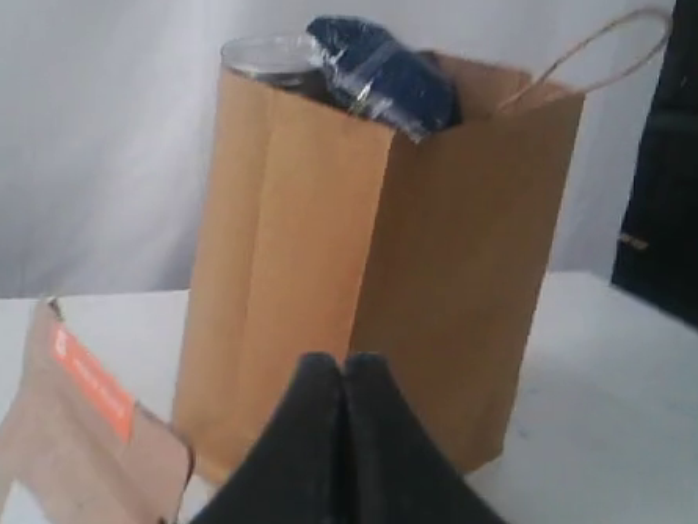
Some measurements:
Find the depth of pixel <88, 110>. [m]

0.784 meters or so.

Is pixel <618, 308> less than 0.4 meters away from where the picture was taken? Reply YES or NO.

NO

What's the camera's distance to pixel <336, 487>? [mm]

The camera is 87 millimeters from pixel <336, 487>.

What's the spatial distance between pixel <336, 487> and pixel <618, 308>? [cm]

My estimate is 96.7 centimeters.

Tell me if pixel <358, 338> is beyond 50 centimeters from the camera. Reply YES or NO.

NO

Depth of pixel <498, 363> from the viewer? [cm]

53.2 centimeters, roughly.

